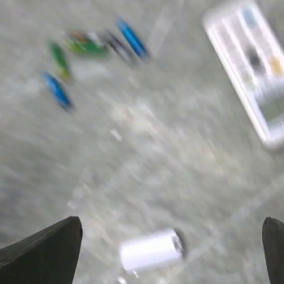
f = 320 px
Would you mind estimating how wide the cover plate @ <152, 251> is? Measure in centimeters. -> roughly 3.0 centimeters
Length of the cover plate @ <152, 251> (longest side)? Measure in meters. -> roughly 0.065 meters
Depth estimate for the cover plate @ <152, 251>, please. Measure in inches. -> roughly 11.5 inches
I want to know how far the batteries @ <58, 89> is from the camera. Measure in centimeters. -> roughly 33.6 centimeters
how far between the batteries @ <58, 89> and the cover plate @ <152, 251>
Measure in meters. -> roughly 0.196 meters
